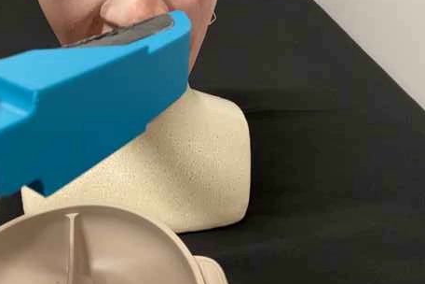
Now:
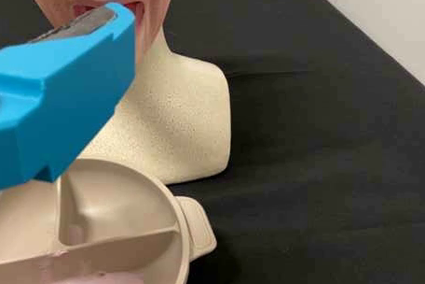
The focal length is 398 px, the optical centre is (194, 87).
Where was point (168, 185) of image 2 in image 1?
[182, 236]
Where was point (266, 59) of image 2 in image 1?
[284, 94]
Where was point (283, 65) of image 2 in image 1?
[302, 102]
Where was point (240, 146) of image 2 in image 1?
[259, 192]
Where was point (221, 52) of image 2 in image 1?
[233, 85]
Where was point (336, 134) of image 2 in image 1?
[359, 184]
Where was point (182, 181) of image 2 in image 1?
[196, 230]
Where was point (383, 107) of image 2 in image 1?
[407, 157]
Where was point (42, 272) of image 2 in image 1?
out of view
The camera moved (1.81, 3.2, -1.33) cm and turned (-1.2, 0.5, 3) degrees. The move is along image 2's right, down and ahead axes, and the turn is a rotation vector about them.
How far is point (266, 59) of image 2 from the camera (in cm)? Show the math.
Match in image 1: (284, 94)
Lens distortion: small
With the camera's turn undone = (284, 94) rotated by (1.2, -0.5, -3) degrees = (280, 81)
Disparity in y = 81 - 59 = 22 px
Pixels from centre = 81 - 87 = -6 px
Depth = (focal length × move down - pixels from centre × move ahead) / disparity = (398 × 3.2 - (-6) × (-1.33)) / 22 = (1273.6 - 7.98) / 22 = 1265.62 / 22 = 57.5 cm
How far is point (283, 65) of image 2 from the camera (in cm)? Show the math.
Match in image 1: (302, 102)
Lens distortion: small
With the camera's turn undone = (302, 102) rotated by (1.2, -0.5, -3) degrees = (299, 88)
Disparity in y = 88 - 65 = 23 px
Pixels from centre = 88 - 87 = 1 px
Depth = (focal length × move down - pixels from centre × move ahead) / disparity = (398 × 3.2 - 1 × (-1.33)) / 23 = (1273.6 - (-1.33)) / 23 = 1274.93 / 23 = 55.4 cm
